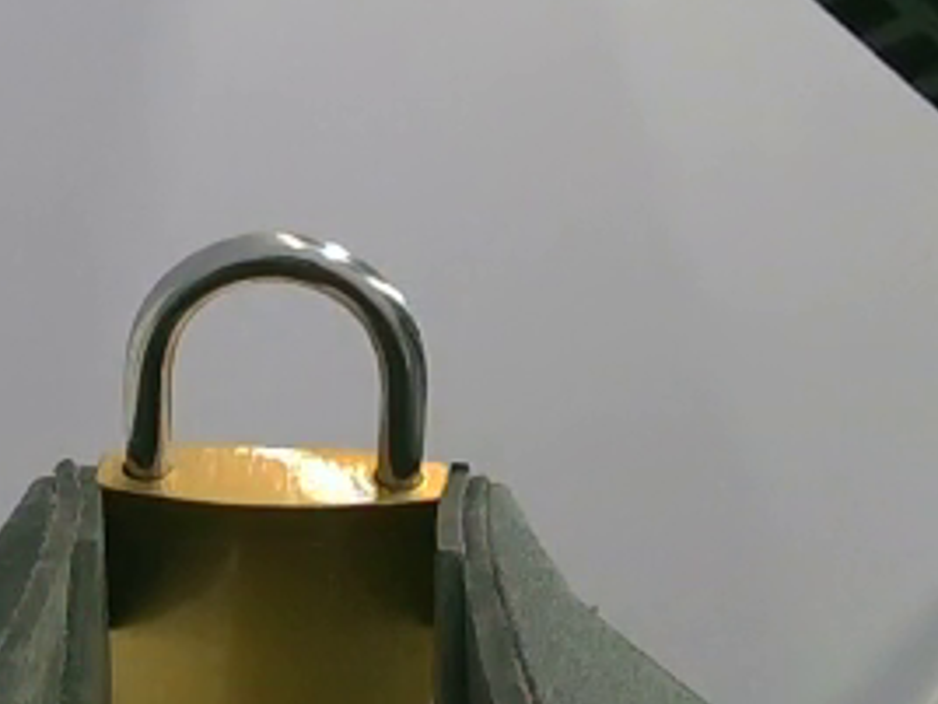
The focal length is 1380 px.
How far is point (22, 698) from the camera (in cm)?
9.1
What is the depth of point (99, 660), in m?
0.120
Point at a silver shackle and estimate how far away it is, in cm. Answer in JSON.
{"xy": [152, 401], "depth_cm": 14.7}
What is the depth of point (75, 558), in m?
0.118
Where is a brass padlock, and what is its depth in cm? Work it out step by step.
Position in the image: (271, 569)
Endpoints: (103, 486), (442, 486)
Span in pixels = 442 − 103 = 339 px
True span ≈ 3.5 cm
Depth = focal length × true span ÷ span in pixels = 1380 × 3.5 ÷ 339 = 14.2 cm
